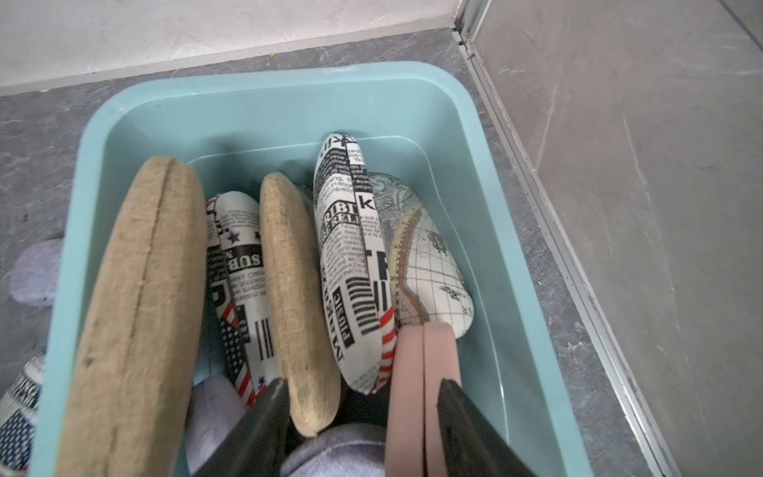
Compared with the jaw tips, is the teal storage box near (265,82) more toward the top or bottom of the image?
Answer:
top
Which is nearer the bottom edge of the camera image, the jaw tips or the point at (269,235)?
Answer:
the jaw tips
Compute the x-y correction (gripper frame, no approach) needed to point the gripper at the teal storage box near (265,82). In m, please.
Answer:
left: 0.064 m and up: 0.095 m
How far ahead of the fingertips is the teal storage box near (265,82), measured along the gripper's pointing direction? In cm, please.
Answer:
12.4 cm
